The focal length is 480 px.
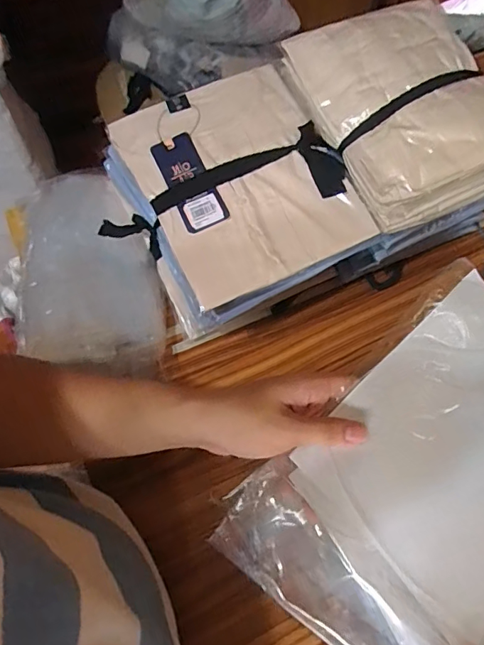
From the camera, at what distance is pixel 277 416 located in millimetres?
362

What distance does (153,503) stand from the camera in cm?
53.2

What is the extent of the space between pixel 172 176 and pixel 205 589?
1.415 ft

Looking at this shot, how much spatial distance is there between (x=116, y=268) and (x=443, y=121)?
41.0cm

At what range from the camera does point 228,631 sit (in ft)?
1.598

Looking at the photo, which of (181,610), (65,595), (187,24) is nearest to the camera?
(65,595)

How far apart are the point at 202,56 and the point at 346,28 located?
0.929 m

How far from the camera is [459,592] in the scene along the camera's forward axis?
1.196 feet

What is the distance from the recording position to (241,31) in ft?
4.290

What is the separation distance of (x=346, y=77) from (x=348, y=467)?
42.1 cm

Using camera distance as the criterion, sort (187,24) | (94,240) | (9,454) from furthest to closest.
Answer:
(187,24)
(94,240)
(9,454)

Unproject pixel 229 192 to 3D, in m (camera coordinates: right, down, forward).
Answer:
(-0.012, -0.136, 0.499)

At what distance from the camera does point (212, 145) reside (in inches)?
20.39

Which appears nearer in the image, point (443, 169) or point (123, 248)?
point (443, 169)

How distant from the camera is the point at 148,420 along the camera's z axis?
375mm

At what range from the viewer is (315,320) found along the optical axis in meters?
0.614

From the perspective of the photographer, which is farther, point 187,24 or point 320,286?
point 187,24

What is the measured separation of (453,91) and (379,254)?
0.192 m

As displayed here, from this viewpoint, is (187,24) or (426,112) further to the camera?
(187,24)

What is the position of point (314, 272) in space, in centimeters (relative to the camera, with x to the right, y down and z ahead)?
(7.8, -5.4, 50.9)

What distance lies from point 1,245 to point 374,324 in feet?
4.075

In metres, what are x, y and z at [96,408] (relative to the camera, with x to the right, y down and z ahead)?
(-0.114, 0.067, 0.381)

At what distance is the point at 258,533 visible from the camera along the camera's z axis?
371mm
